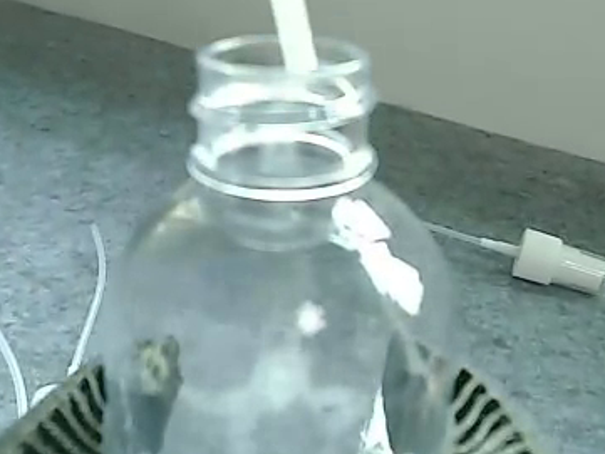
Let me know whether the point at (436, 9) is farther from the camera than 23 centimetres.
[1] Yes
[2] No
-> [1] Yes
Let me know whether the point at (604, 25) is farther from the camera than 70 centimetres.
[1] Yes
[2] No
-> [2] No
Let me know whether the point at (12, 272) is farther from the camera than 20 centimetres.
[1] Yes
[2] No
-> [1] Yes
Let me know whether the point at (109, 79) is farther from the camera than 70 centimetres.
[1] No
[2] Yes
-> [1] No
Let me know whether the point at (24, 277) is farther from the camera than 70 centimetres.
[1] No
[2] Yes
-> [1] No
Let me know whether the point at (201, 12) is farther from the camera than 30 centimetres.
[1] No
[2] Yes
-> [2] Yes
